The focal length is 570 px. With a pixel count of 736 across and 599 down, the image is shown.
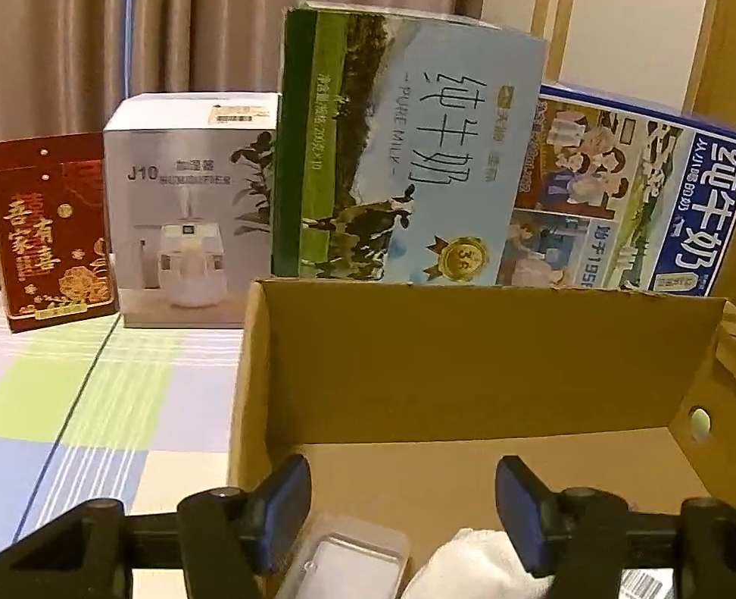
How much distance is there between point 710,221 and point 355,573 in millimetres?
506

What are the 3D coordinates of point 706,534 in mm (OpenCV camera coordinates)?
(54, 38, 73)

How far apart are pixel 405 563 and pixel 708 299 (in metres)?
0.277

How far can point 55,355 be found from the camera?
431 mm

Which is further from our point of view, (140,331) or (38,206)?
(140,331)

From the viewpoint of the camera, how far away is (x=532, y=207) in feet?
1.697

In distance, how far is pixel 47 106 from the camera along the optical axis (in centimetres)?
121.4

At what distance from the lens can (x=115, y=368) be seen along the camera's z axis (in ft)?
1.413

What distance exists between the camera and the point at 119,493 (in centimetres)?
32.6

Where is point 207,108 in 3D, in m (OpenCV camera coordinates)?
(-0.129, -0.154, 0.423)

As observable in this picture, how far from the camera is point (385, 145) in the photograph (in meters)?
0.426

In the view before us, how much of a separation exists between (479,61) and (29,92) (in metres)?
1.259

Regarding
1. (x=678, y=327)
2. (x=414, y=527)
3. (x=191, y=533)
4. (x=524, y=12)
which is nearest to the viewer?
(x=191, y=533)

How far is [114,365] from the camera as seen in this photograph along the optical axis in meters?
0.433

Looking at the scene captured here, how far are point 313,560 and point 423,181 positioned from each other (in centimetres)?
29.6

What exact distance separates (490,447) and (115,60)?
47.78 inches

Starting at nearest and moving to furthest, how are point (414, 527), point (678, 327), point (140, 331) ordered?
point (414, 527), point (678, 327), point (140, 331)

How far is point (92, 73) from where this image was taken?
1.177 m

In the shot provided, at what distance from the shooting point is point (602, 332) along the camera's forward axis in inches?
13.98

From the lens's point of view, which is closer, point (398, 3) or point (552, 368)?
point (552, 368)

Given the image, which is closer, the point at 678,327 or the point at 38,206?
the point at 678,327

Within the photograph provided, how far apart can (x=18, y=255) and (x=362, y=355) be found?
1.032ft

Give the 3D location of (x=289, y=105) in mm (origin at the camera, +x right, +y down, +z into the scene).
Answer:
(-59, -142, 397)
